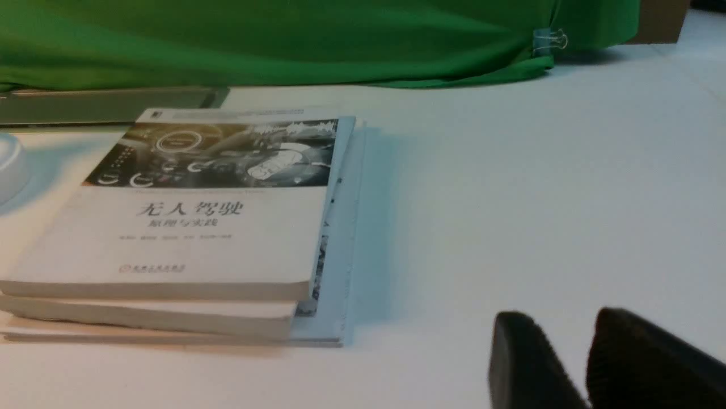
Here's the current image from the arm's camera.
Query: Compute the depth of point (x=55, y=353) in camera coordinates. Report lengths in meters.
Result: Roughly 0.089 meters from the viewpoint.
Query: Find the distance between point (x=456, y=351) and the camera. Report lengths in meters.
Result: Roughly 0.270 meters.
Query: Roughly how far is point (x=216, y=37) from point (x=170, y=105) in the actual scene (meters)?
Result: Around 0.095 meters.
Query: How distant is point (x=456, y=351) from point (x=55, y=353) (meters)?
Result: Straight line: 0.212 meters.
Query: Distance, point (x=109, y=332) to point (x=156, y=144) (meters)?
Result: Straight line: 0.334 meters.
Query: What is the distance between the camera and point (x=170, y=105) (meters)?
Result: It's 0.550 meters away.
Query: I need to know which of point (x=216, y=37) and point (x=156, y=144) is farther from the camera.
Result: Point (x=216, y=37) lies farther out.
